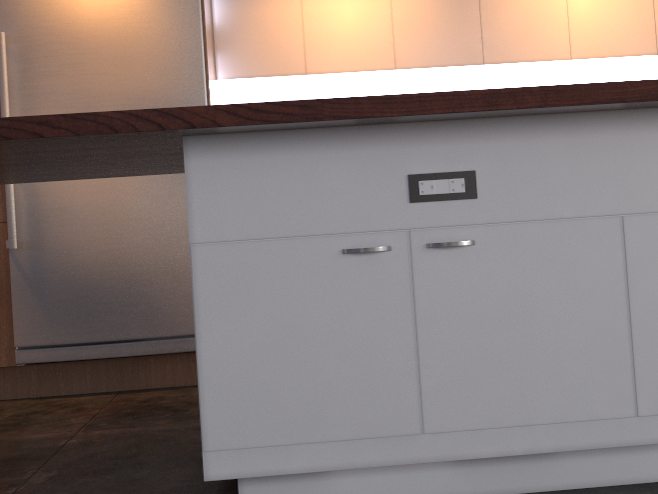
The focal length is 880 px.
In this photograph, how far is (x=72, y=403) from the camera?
3.93 meters

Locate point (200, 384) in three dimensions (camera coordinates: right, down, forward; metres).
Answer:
(-0.30, 0.32, 2.07)

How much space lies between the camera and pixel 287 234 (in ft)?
6.82

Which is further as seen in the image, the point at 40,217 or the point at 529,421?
the point at 40,217

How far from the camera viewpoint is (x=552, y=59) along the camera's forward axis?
4812mm

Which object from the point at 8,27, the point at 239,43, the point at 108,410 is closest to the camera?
the point at 108,410

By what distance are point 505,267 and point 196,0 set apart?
101 inches

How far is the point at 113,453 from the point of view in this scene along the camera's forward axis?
2901mm

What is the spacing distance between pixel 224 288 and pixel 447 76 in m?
3.27

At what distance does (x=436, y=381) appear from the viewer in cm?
210

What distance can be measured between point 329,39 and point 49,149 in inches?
111

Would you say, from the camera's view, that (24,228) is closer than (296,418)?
No

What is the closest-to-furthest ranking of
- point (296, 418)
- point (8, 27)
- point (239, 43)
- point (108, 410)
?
point (296, 418)
point (108, 410)
point (8, 27)
point (239, 43)

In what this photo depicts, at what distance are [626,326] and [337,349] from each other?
694 mm

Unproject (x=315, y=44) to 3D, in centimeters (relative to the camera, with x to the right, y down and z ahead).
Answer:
(-8, -109, 473)

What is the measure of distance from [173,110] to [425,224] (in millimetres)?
643

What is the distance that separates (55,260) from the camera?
407 centimetres

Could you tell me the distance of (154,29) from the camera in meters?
4.09

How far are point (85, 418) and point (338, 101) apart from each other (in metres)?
2.13

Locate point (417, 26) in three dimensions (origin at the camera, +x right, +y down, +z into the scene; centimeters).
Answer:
(48, -120, 477)

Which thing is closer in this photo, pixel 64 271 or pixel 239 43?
pixel 64 271

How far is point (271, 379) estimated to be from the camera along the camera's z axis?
2.08 m

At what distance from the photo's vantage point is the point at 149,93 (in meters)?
4.08
